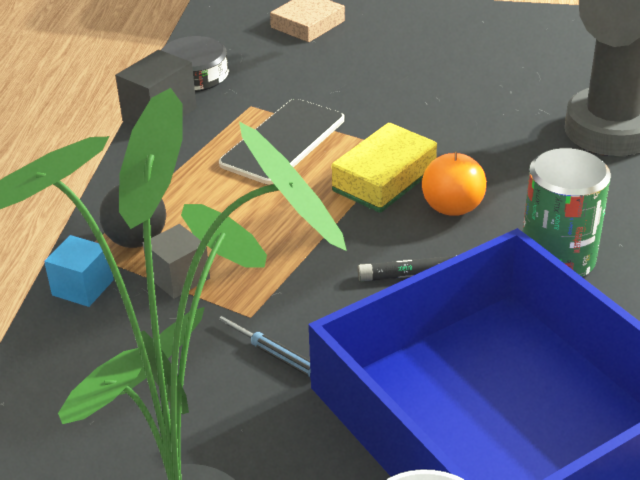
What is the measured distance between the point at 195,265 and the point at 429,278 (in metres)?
0.40

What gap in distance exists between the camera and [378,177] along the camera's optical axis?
116.8 centimetres

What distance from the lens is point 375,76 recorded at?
1.40 meters

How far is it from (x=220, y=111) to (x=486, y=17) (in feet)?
1.34

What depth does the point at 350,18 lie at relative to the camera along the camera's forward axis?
1.52 m

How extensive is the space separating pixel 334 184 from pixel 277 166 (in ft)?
2.00

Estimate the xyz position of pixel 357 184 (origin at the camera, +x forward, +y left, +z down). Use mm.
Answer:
(1179, -39, -58)

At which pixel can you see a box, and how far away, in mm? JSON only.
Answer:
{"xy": [307, 18], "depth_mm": 1474}

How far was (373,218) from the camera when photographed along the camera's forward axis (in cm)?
117.5

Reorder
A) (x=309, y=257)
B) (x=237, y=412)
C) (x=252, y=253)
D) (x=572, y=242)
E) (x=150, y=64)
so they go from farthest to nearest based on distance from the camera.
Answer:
(x=150, y=64), (x=309, y=257), (x=572, y=242), (x=237, y=412), (x=252, y=253)

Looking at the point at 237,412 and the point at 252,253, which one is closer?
the point at 252,253

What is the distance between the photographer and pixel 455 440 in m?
0.93

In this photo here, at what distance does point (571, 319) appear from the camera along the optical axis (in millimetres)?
1000

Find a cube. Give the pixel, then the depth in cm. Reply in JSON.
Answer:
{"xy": [78, 271], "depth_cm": 105.2}

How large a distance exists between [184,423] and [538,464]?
11.68 inches

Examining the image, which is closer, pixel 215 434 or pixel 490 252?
pixel 215 434

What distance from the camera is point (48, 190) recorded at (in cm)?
227.5

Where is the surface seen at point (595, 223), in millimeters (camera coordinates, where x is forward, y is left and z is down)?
(1051, -257, -15)

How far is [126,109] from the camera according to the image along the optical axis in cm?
131.7
